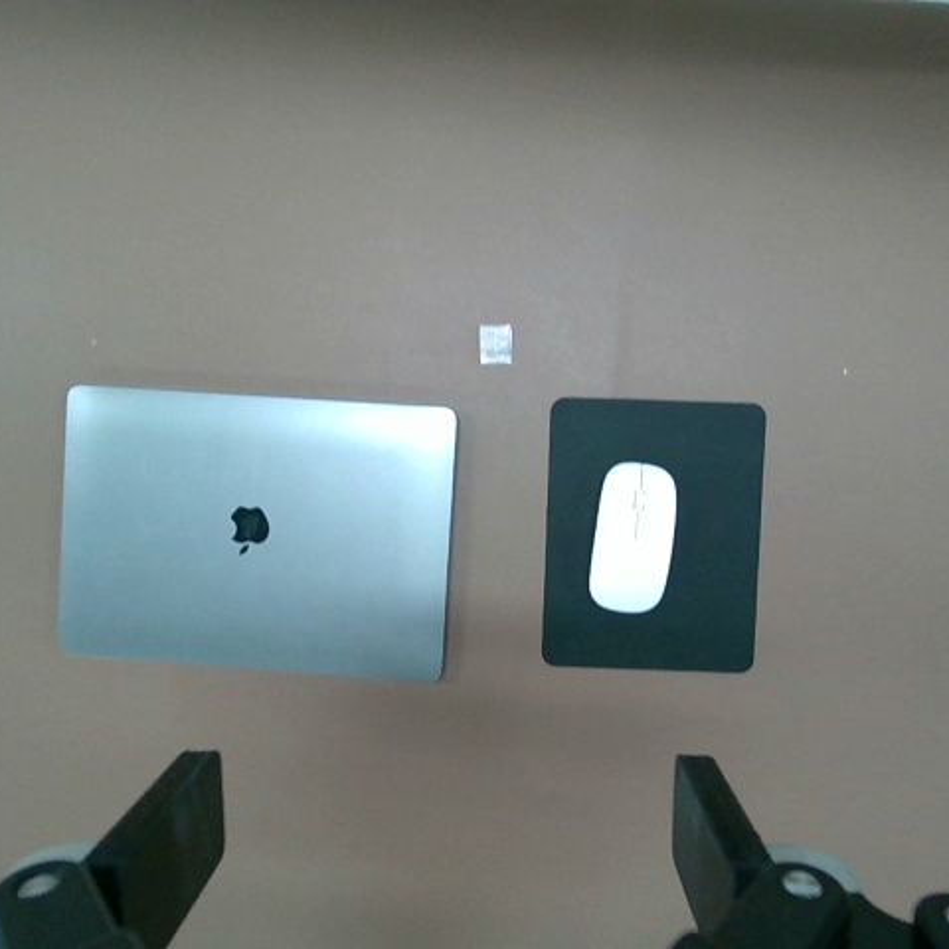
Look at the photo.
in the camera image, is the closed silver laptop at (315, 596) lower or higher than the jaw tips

Higher.

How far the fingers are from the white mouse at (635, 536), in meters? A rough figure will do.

Around 0.44 meters.

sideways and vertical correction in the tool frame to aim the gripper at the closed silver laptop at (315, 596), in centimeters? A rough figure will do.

13 centimeters to the left and 6 centimeters down.

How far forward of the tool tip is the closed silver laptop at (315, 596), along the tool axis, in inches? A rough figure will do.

Around 17 inches.

